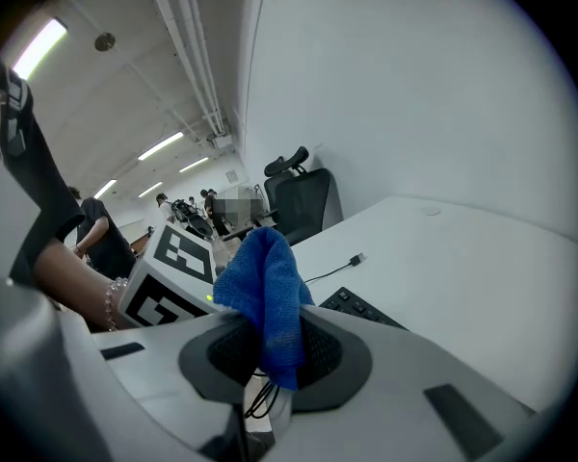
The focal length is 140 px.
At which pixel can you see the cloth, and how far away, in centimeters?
[264, 285], 9.4 centimeters

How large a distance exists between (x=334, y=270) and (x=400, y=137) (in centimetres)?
47.0

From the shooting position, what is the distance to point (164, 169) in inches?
131.27

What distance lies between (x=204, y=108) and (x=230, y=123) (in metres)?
1.34

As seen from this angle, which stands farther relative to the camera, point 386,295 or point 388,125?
point 388,125

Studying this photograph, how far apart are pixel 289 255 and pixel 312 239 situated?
350 mm

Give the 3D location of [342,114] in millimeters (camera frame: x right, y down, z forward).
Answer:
(236, -502, 512)

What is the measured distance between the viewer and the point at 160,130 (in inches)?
86.74

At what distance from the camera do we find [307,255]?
37.6 centimetres

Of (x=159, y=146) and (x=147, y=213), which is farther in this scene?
(x=147, y=213)

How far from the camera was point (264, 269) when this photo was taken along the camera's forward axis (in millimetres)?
98

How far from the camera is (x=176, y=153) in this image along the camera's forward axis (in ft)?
10.99

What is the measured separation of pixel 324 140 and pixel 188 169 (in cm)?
446.9

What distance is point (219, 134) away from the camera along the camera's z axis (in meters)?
2.93

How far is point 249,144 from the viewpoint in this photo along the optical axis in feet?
7.89

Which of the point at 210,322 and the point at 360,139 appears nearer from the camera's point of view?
the point at 210,322

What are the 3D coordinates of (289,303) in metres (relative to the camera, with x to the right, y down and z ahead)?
(0.001, 0.045, 0.084)

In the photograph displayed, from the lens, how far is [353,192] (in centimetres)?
72.8
